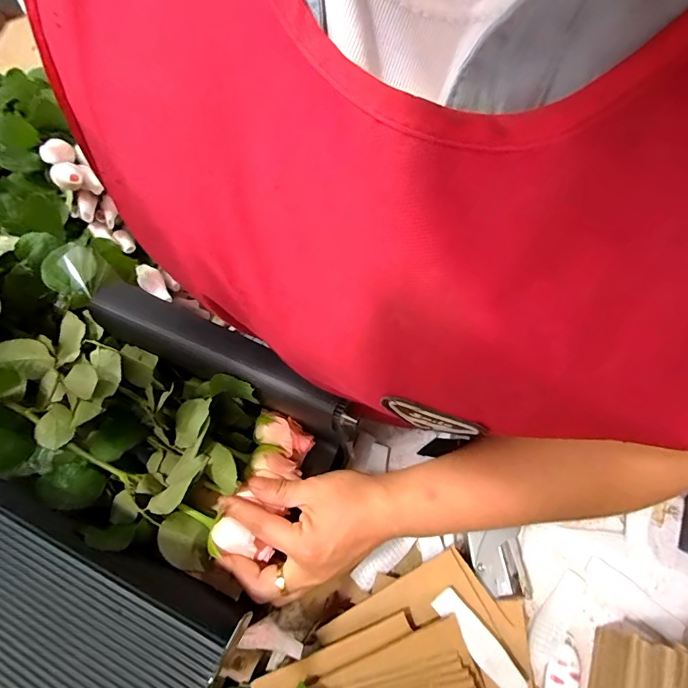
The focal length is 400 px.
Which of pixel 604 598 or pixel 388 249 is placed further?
pixel 604 598

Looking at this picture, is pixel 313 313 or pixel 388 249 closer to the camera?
pixel 388 249

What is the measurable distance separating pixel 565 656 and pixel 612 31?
0.46 m

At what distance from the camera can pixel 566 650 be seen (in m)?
0.35

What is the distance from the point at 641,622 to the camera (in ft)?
1.20

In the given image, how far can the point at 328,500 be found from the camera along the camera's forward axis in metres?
0.29

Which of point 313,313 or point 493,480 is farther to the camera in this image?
point 493,480

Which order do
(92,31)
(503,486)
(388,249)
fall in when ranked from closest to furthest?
(388,249)
(92,31)
(503,486)

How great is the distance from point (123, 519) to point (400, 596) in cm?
24.4

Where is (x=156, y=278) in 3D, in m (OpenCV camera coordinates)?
(-0.288, -0.100, 0.616)

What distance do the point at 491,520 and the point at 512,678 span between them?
15.1cm

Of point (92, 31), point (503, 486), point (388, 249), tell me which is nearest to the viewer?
point (388, 249)

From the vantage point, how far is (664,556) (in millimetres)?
393

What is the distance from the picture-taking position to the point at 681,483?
227 mm

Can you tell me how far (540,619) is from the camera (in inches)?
14.31

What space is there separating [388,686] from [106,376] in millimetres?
339

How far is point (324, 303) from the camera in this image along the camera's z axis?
0.471 feet

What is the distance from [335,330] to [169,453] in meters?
0.25

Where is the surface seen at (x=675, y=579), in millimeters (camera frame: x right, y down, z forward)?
(321, 228, 385)

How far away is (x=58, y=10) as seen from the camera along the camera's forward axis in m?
0.14

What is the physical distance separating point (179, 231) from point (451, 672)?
38.0cm

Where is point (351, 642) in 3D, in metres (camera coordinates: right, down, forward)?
(0.006, 0.250, 0.335)

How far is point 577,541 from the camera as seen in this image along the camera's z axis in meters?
0.39
